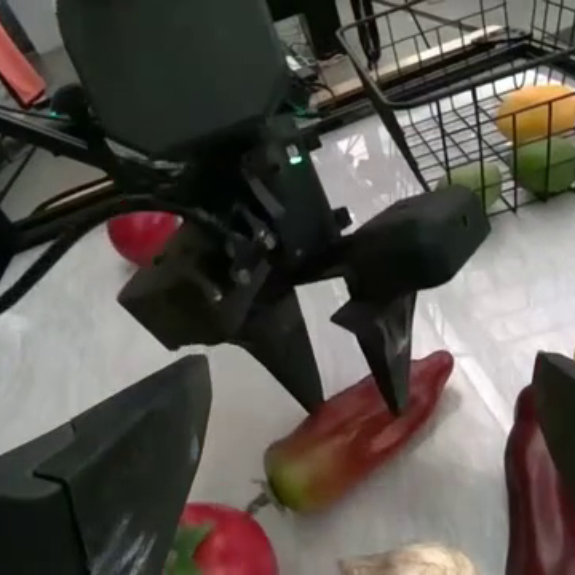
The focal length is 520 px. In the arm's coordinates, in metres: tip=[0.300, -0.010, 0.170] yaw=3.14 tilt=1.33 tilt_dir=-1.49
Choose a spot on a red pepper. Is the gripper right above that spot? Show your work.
Red pepper: pixel (422, 384)
Spot straight below the gripper: below the image
Offset right in the image ~ 0.003 m
Offset up in the image ~ 0.130 m
Image right, in the arm's axes = (cos(yaw), sin(yaw)) = (cos(3.14), sin(3.14)) = (-1.000, 0.002)
Image up, in the arm's axes = (-sin(yaw), cos(yaw)) = (-0.002, -1.000)
Move = offset right * image right + offset up * image up = 0.003 * (-1.000, 0.002) + 0.130 * (-0.002, -1.000) = (-0.003, -0.130) m
Goal = tip + move = (0.300, -0.010) + (-0.003, -0.130) = (0.297, -0.140) m
Distance to move = sqrt((-0.003)**2 + (-0.130)**2) = 0.130 m
Lined up (within 0.02 m)? 0.130 >= 0.02, so no
